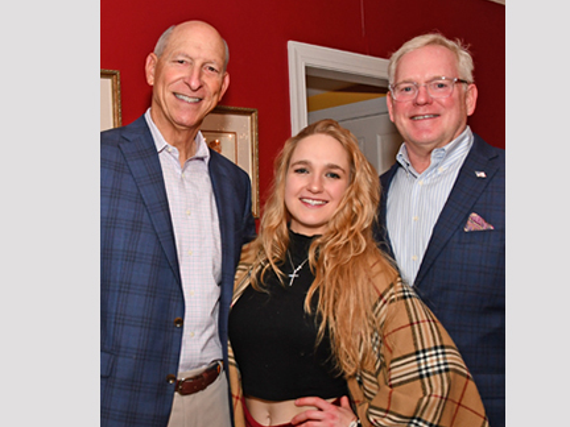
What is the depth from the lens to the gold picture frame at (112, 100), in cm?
224.6
